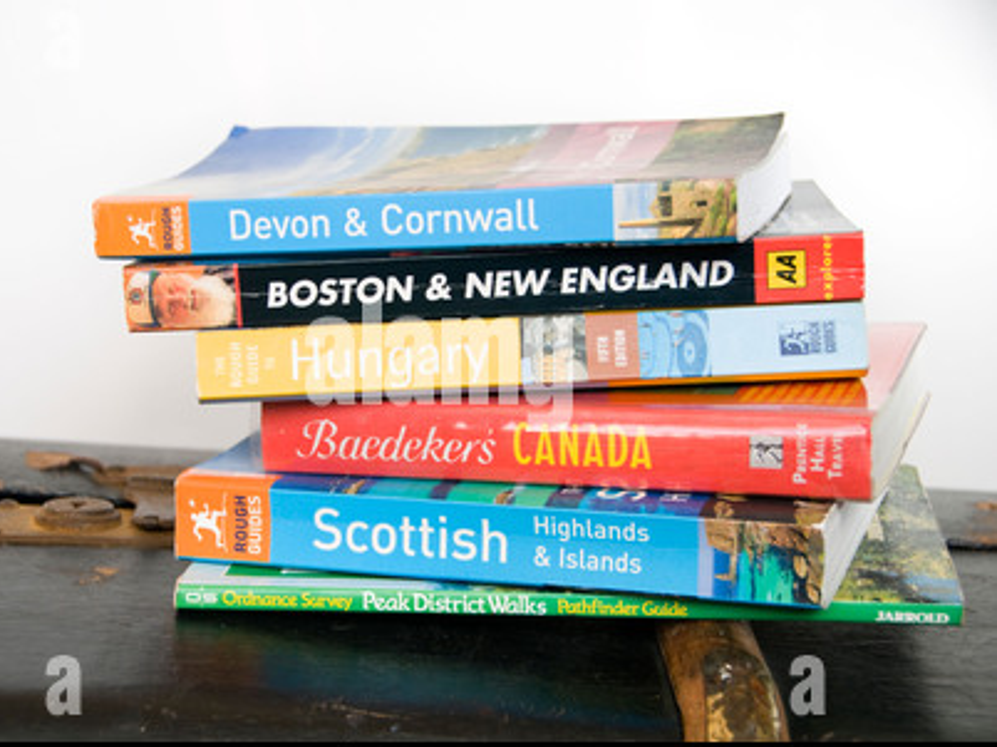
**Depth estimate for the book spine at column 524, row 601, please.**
about 68.0cm

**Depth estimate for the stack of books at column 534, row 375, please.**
about 69.0cm

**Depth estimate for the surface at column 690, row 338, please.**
about 68.3cm

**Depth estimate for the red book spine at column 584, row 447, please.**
about 68.1cm

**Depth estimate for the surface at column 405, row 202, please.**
about 67.9cm

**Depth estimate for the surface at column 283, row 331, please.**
about 69.5cm

